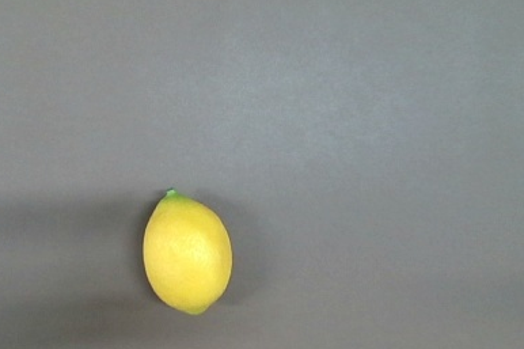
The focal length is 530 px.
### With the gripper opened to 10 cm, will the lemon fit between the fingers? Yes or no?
yes

